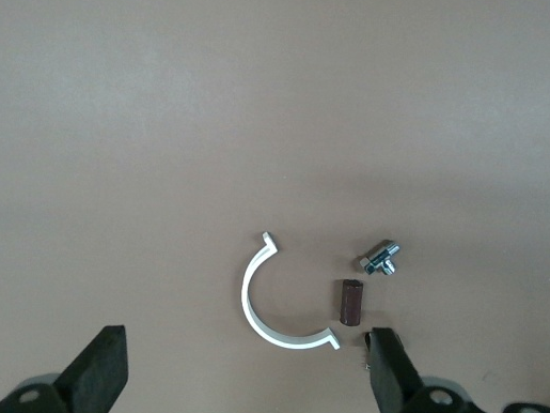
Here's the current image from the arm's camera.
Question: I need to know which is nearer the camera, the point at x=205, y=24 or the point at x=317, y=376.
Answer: the point at x=205, y=24

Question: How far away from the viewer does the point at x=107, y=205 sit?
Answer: 58.1 cm

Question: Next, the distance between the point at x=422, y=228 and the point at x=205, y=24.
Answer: 41.4 cm

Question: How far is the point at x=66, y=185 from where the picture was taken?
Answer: 57.4 cm

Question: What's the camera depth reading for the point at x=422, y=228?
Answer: 60.0 cm

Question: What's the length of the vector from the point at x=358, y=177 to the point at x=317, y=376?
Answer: 30.9 cm

